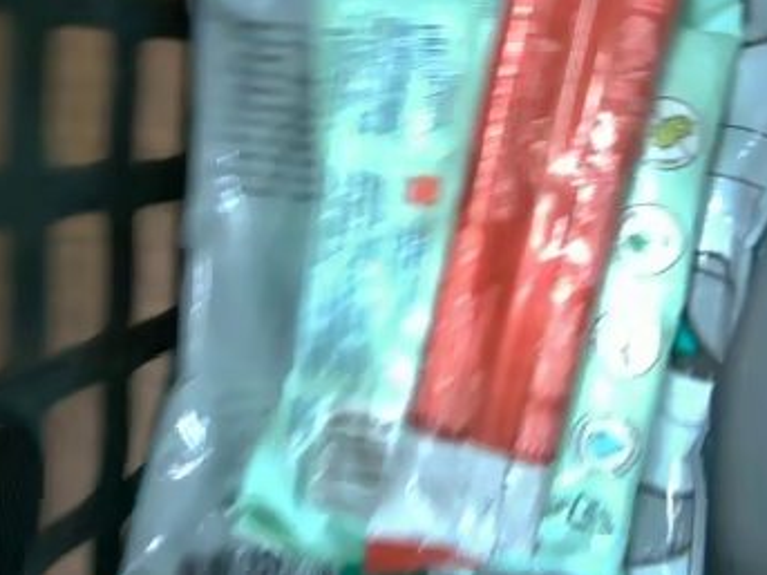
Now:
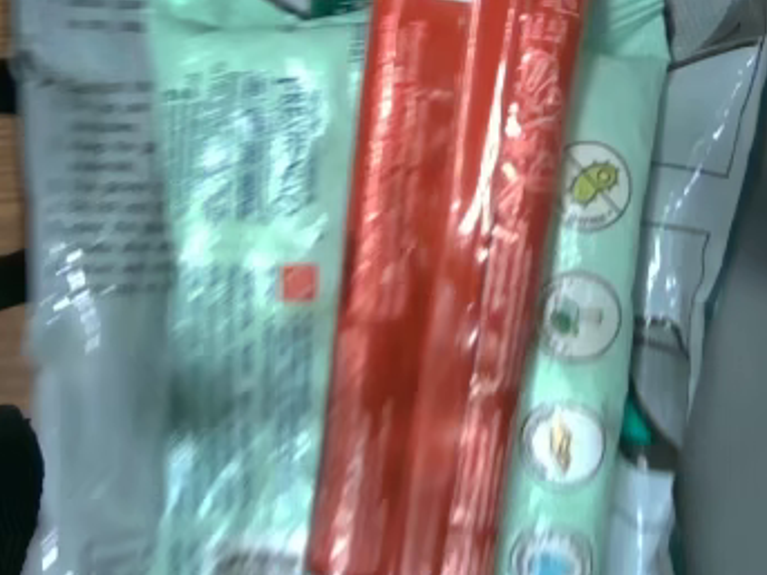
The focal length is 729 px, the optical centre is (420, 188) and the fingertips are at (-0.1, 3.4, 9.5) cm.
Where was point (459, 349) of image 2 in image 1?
[552, 253]
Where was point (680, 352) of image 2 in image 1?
[728, 284]
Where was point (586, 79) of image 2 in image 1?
[674, 47]
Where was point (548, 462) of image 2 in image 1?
[613, 356]
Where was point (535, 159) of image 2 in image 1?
[630, 104]
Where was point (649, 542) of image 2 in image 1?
[687, 437]
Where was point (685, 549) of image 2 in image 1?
[716, 445]
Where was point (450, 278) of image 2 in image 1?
[549, 195]
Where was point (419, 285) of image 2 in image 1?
[525, 198]
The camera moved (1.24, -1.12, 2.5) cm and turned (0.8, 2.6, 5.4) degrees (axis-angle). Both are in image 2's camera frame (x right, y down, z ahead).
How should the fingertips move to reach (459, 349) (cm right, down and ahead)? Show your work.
In image 1: (552, 253)
Lens distortion: small
With the camera's turn undone = (552, 253) rotated by (-0.8, -2.6, -5.4) degrees = (524, 252)
Parallax in y = 252 − 349 = -97 px
Pixels from centre = 252 − 188 = 64 px
Depth = (focal length × move down − pixels from centre × move ahead) ÷ parallax = (729 × (-1.12) − 64 × 2.5) ÷ (-97) = (-816.48 − 160) ÷ (-97) = -976.48 ÷ (-97) = 10.1 cm
Right of the camera = (x − centre x) × depth ÷ focal length = (459 − 420) × 10.1 ÷ 729 = 0.5 cm
Down from the camera = (y − centre y) × depth ÷ focal length = (349 − 188) × 10.1 ÷ 729 = 2.2 cm
From the fingertips = (right, down, depth) − fingertips = (0.5, 2.2, 10.1) − (-0.1, 3.4, 9.5) = (0.6, -1.2, 0.6) cm
Between the fingers? maybe
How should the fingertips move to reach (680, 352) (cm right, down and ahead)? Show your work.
In image 1: (728, 284)
Lens distortion: small
With the camera's turn undone = (728, 284) rotated by (-0.8, -2.6, -5.4) degrees = (698, 265)
Parallax in y = 265 − 352 = -87 px
Pixels from centre = 265 − 188 = 77 px
Depth = (focal length × move down − pixels from centre × move ahead) ÷ parallax = (729 × (-1.12) − 77 × 2.5) ÷ (-87) = (-816.48 − 192.5) ÷ (-87) = -1008.98 ÷ (-87) = 11.6 cm
Right of the camera = (x − centre x) × depth ÷ focal length = (680 − 420) × 11.6 ÷ 729 = 4.1 cm
Down from the camera = (y − centre y) × depth ÷ focal length = (352 − 188) × 11.6 ÷ 729 = 2.6 cm
From the fingertips = (right, down, depth) − fingertips = (4.1, 2.6, 11.6) − (-0.1, 3.4, 9.5) = (4.2, -0.8, 2.1) cm
Between the fingers? no
